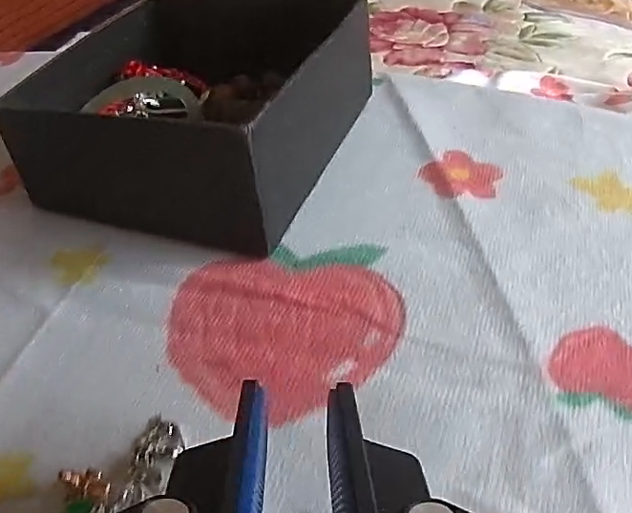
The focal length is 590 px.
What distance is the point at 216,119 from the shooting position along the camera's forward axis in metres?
0.243

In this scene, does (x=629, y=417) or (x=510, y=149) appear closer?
(x=629, y=417)

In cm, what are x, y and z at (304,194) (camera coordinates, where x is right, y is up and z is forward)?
(-0.5, 2.4, 23.2)

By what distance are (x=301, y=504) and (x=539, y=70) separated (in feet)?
3.006

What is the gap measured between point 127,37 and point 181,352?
0.607ft

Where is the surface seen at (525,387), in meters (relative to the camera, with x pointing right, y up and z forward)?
(0.063, -0.039, 0.165)

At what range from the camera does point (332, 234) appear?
222 mm

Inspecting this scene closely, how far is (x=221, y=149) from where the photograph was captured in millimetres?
184

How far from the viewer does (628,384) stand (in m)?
0.161

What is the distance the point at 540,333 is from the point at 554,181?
3.31 inches

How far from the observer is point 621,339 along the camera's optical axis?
0.173 meters

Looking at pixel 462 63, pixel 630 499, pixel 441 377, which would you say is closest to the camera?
pixel 630 499

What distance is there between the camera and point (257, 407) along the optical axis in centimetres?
10.9

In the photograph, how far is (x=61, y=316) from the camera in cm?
20.2

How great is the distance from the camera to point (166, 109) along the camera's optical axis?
26.5cm

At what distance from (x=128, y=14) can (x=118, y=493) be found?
240 mm

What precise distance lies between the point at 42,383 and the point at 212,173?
3.63 inches

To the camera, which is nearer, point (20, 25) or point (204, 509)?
point (204, 509)

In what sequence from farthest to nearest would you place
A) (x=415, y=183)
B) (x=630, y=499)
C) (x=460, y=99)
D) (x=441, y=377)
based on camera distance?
1. (x=460, y=99)
2. (x=415, y=183)
3. (x=441, y=377)
4. (x=630, y=499)

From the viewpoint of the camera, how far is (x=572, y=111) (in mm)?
275

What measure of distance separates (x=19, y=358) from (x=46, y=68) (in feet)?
0.437

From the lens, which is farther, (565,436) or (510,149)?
(510,149)

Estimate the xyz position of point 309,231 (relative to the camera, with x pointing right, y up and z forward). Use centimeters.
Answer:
(-0.2, 1.0, 22.4)
